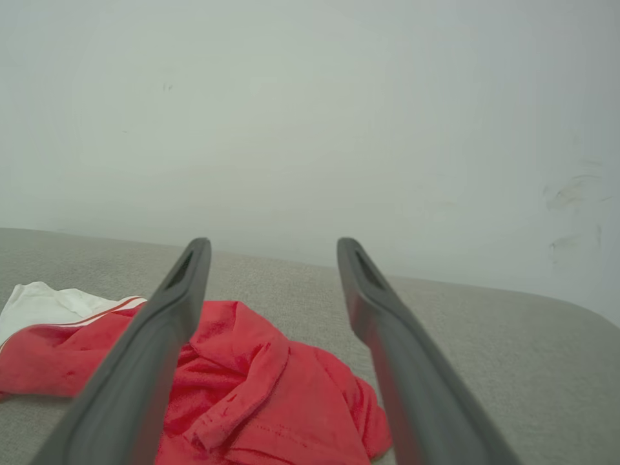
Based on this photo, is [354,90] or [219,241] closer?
[354,90]

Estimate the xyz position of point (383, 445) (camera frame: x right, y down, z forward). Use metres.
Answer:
(0.050, 0.145, 0.219)

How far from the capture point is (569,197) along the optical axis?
0.570 m

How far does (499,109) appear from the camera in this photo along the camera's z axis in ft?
1.756

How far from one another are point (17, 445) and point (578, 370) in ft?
1.579

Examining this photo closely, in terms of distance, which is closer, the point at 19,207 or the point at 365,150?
the point at 365,150

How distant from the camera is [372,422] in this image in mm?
227

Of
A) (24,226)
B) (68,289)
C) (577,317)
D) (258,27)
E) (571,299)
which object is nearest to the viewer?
(68,289)

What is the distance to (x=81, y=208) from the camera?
0.692 m

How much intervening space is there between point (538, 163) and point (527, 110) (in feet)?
0.293

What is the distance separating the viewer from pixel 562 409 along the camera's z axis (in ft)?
0.910

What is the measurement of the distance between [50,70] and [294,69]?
20.59 inches

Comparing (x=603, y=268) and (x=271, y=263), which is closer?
(x=271, y=263)

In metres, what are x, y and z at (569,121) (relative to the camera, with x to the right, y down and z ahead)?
(0.408, -0.175, 0.531)

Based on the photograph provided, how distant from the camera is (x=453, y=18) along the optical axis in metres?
0.496

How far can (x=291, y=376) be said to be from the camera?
0.207 m

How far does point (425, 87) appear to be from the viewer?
21.05 inches

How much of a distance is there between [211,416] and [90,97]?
27.73 inches

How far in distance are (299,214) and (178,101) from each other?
32.4cm

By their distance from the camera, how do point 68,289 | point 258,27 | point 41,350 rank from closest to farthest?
point 41,350, point 68,289, point 258,27

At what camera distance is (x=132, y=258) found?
0.437 m

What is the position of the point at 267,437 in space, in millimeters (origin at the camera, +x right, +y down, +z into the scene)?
(-23, 111, 167)

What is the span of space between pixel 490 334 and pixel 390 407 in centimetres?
34.8
